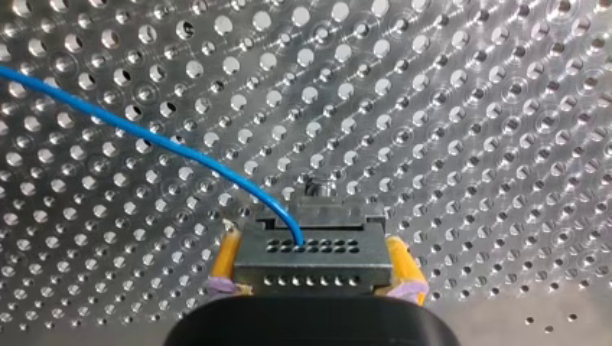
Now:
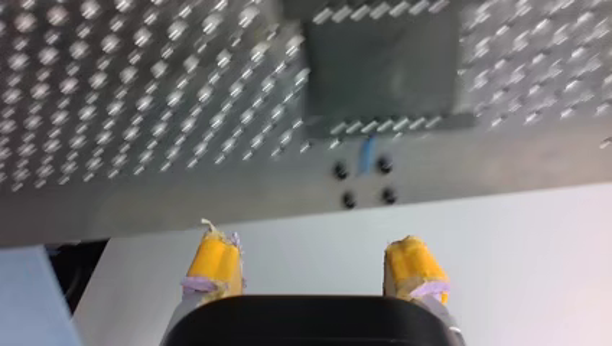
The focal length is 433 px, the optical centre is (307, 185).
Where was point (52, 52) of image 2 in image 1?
[44, 216]
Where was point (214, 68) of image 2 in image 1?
[188, 238]
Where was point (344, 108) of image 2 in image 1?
hidden
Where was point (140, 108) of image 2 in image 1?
[115, 267]
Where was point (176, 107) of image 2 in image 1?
[149, 268]
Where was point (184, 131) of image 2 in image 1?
[152, 289]
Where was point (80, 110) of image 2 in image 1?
[57, 265]
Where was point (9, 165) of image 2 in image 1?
out of view
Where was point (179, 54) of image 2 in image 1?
[159, 225]
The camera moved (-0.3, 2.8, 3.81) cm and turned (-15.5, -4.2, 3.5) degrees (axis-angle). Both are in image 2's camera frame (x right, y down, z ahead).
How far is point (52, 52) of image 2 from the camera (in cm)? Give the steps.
In image 1: (44, 216)
Lens distortion: small
Corrected for the turn = (44, 216) rotated by (15.5, 4.2, -3.5) degrees = (82, 114)
Parallax in y = 114 − 52 = 62 px
Pixels from centre = 114 − 185 = -71 px
Depth = (focal length × move down − pixels from centre × move ahead) / parallax = (433 × 2.8 − (-71) × 3.81) / 62 = (1212.4 − (-270.51)) / 62 = 1482.91 / 62 = 23.9 cm
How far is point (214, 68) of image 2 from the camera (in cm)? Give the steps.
In image 1: (188, 238)
Lens distortion: small
Corrected for the turn = (188, 238) rotated by (15.5, 4.2, -3.5) degrees = (221, 126)
Parallax in y = 126 − 68 = 58 px
Pixels from centre = 126 − 185 = -59 px
Depth = (focal length × move down − pixels from centre × move ahead) / parallax = (433 × 2.8 − (-59) × 3.81) / 58 = (1212.4 − (-224.79)) / 58 = 1437.19 / 58 = 24.8 cm
